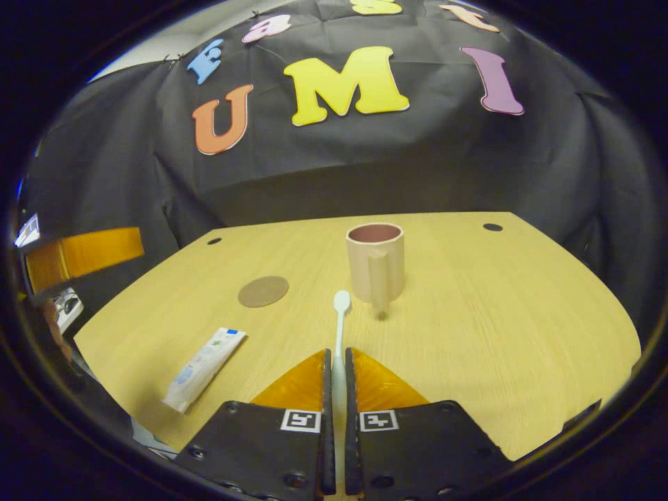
Operator: Where in the image do you see the cup, and how far from the camera (in millimetres)?
Robot: (376, 263), 225 mm
Operator: Depth to the toothbrush, please. (Unit: millimetres)
Robot: Approx. 174 mm
Operator: Range to the point at (409, 171) in millimetres?
Robot: Approx. 568 mm
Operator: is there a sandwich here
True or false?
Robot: False
